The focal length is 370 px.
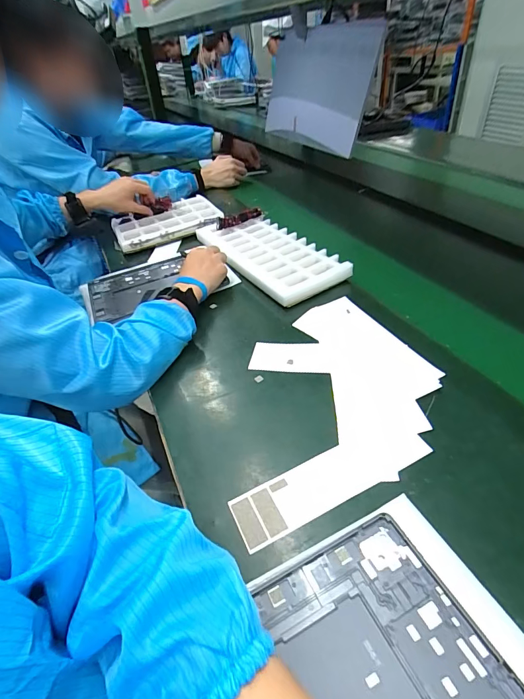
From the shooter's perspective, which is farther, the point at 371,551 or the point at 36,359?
the point at 36,359

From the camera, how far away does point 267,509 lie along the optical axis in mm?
378

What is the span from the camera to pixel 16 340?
0.422 m

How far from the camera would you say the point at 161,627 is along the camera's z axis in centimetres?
20.8

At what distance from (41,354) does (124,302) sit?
302 mm

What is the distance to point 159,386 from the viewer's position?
1.740 feet

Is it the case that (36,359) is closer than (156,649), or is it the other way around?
(156,649)

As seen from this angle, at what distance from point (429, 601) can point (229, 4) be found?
0.992m

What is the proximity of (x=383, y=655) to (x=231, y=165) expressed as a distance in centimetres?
115.7

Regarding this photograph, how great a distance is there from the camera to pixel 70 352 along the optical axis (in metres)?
0.453

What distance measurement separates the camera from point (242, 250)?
758 mm

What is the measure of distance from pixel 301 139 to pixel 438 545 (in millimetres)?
1156

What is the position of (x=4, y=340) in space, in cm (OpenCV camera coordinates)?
(-28.6, -1.0, 41.7)

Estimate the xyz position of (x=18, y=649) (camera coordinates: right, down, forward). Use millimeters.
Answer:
(-120, 147, 184)

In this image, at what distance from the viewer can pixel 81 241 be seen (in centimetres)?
109.4

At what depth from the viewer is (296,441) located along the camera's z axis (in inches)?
16.89

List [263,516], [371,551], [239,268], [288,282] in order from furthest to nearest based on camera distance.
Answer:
[239,268], [288,282], [263,516], [371,551]

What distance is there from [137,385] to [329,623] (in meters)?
0.345

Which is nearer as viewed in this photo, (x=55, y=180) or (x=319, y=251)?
(x=319, y=251)

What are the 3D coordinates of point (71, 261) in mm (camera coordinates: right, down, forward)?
(-574, -265, 1131)

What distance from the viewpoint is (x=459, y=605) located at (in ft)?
0.975

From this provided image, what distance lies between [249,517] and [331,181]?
1.091 m

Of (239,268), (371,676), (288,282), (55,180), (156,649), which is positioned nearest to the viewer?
(156,649)
